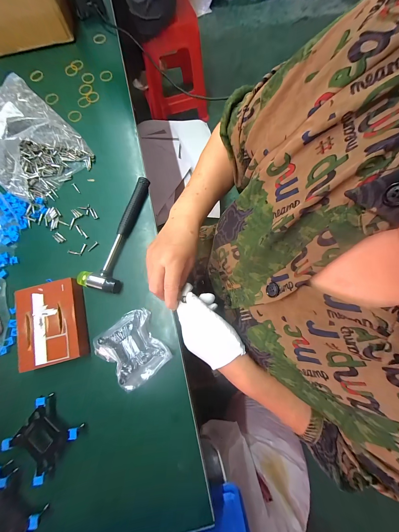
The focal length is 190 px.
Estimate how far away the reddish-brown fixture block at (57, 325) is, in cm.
34.3
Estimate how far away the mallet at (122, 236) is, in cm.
38.1
